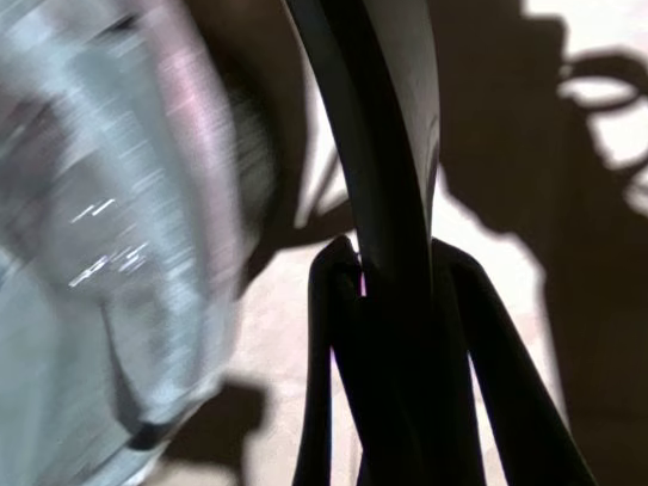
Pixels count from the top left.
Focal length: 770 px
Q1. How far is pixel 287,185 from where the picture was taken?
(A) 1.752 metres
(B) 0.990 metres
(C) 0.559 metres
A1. C

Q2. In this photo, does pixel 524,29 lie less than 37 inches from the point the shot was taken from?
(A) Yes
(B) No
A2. A

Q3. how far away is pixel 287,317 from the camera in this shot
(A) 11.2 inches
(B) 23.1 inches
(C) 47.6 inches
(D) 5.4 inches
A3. B

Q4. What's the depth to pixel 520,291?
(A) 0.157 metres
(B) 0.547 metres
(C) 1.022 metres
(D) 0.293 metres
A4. B

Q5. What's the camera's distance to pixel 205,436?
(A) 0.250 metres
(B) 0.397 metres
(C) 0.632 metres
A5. C

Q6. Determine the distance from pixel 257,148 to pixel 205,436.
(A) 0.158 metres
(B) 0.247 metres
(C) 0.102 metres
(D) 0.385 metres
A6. B

